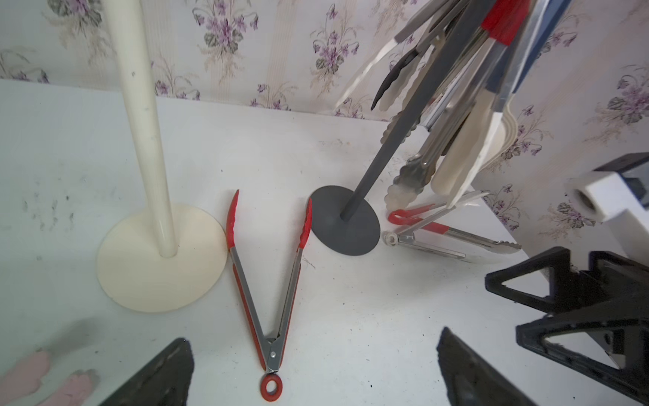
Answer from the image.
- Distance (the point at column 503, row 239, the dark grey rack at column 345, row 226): 40.5 cm
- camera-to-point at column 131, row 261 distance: 28.6 cm
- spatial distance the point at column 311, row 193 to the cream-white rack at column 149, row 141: 29.3 cm
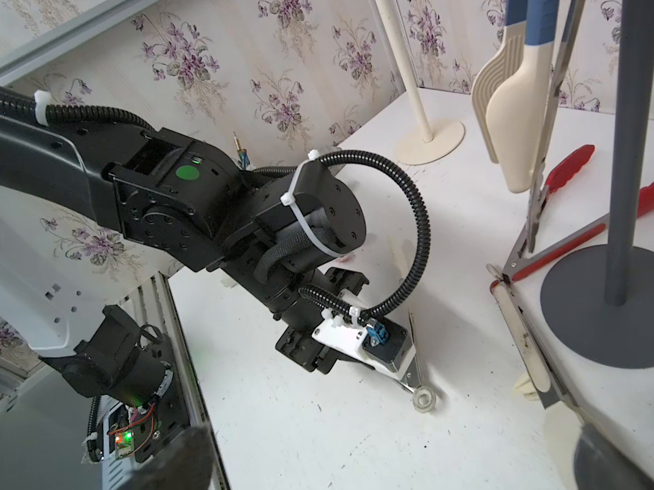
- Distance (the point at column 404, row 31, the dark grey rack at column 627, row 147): 74.8 cm
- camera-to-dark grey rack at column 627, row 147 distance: 21.9 cm
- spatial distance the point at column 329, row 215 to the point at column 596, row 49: 56.6 cm
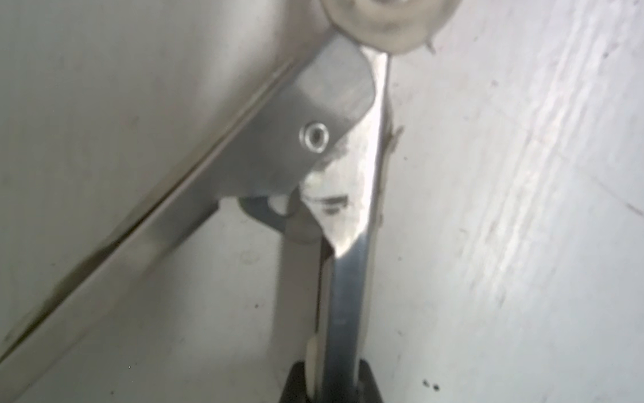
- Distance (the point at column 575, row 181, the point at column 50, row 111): 11.1 cm
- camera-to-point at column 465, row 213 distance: 8.1 cm
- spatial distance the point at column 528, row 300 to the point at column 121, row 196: 9.3 cm
